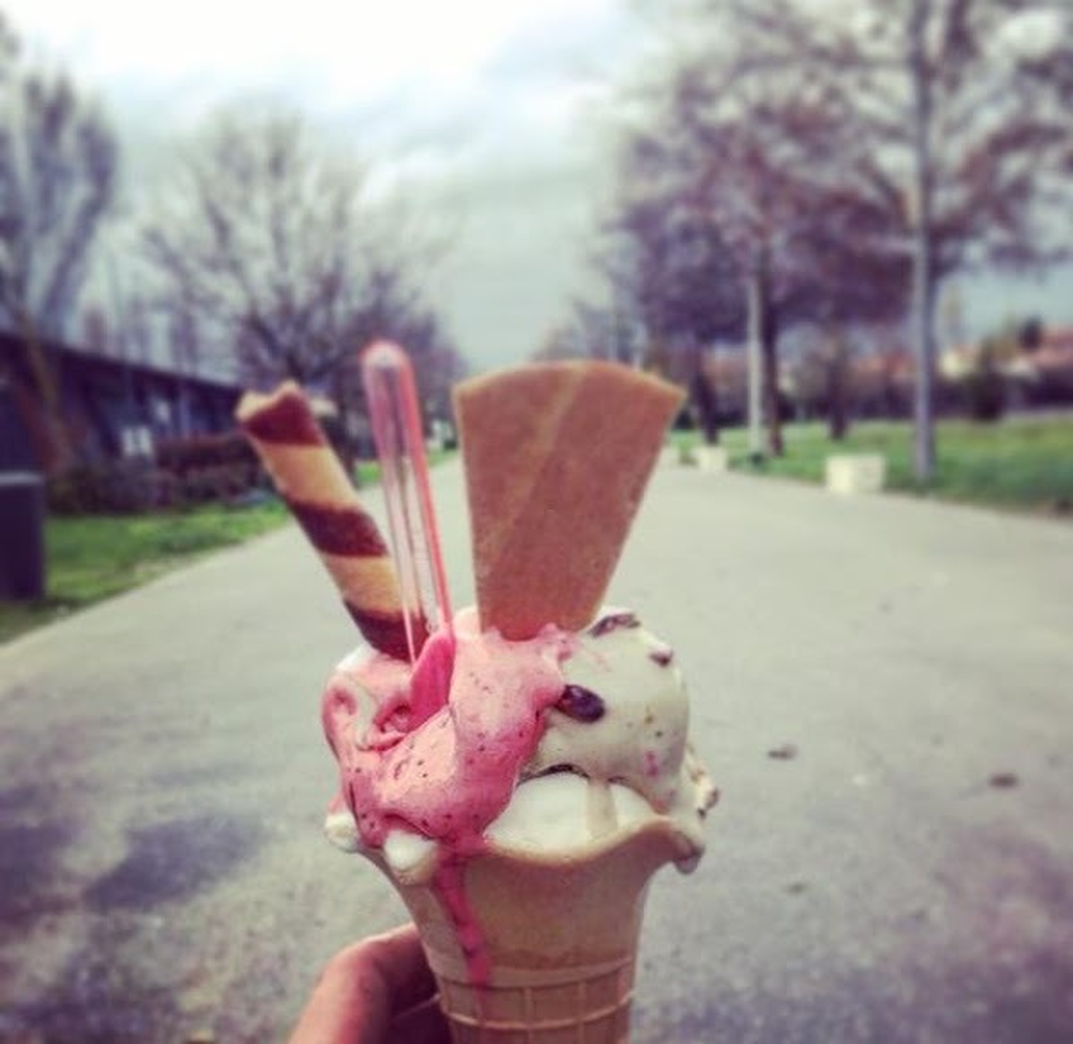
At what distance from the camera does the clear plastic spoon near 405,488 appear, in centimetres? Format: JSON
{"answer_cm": 42.7}

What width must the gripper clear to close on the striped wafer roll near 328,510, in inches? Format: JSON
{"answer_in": 0.5}

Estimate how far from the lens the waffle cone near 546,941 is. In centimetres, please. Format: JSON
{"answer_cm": 46.6}

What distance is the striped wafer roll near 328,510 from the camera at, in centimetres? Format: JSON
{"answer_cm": 44.4}

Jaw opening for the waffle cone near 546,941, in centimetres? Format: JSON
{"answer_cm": 6.2}

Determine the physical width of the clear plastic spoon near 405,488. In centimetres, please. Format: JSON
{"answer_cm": 0.9}

